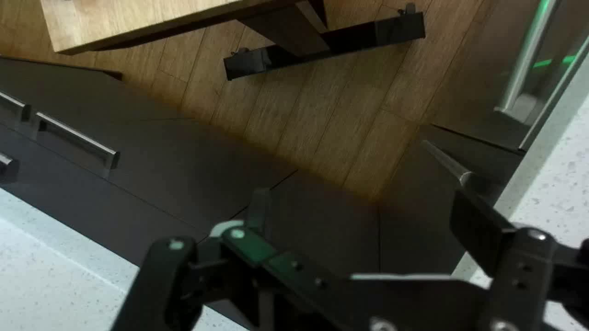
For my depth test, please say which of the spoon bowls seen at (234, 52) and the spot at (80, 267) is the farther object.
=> I don't see the spoon bowls anywhere in the frame.
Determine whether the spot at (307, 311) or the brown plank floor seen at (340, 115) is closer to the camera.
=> the spot at (307, 311)
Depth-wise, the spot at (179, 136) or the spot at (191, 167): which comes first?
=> the spot at (191, 167)
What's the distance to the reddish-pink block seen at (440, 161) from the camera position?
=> There isn't a reddish-pink block in this view.
